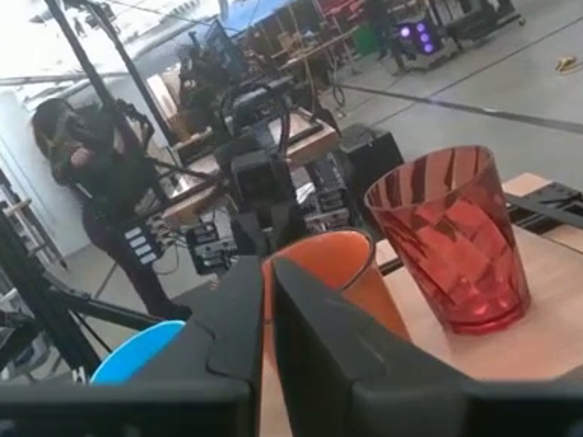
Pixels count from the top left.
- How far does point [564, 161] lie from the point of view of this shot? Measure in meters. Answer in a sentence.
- Point [564, 161] lies at roughly 2.655m from the camera.
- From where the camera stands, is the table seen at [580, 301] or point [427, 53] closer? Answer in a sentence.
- Of the table seen at [580, 301] and point [427, 53], the one in front from the camera's view is the table seen at [580, 301].
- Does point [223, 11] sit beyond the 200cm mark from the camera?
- Yes.
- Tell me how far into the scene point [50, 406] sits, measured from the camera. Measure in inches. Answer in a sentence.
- The estimated depth of point [50, 406] from the camera is 1.3in.
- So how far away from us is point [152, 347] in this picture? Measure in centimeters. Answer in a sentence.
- In this image, the depth of point [152, 347] is roughly 38.5cm.
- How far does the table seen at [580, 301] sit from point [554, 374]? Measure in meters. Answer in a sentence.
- Between point [554, 374] and the table seen at [580, 301], the distance is 0.066m.
